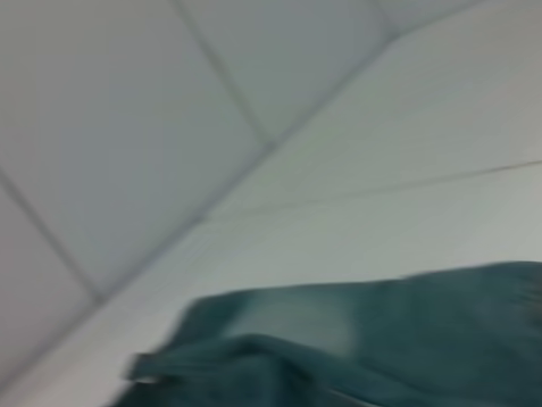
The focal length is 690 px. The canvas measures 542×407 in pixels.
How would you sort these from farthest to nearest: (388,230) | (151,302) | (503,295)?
(151,302) → (388,230) → (503,295)

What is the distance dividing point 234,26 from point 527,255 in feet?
2.529

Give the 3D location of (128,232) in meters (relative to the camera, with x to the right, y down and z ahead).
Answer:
(-0.213, 0.043, 1.030)

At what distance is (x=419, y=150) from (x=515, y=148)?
15.2cm

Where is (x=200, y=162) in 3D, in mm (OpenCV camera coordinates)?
(-113, -67, 1102)

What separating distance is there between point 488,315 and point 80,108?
0.720 m

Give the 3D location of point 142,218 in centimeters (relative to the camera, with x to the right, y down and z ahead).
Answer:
(-19.5, 2.3, 104.3)

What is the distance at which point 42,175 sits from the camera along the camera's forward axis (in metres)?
0.960

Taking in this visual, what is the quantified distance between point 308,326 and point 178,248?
18.94 inches

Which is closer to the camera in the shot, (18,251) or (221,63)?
(18,251)

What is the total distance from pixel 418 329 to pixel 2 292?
2.107ft

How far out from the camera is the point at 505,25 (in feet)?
3.322

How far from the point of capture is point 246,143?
115.3cm

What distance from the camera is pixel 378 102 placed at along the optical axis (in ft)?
3.483

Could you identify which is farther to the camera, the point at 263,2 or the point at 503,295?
the point at 263,2

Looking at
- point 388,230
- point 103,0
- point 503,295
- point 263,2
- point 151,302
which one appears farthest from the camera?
point 263,2

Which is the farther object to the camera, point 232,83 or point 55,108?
point 232,83

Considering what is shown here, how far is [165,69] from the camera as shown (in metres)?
1.073

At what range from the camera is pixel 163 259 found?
1.021 metres

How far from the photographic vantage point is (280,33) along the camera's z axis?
1.201 metres

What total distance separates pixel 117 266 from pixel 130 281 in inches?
1.15

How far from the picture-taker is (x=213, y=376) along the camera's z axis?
0.567 metres

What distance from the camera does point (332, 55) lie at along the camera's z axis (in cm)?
126.8
